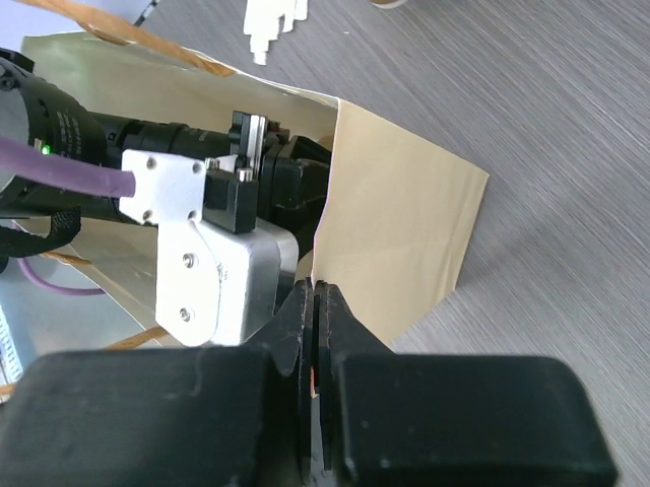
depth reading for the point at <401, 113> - 40.9 centimetres
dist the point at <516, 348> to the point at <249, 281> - 31.1 centimetres
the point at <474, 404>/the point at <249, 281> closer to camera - the point at <474, 404>
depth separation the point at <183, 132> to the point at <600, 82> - 13.2 centimetres
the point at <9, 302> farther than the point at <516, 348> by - 33.3 centimetres
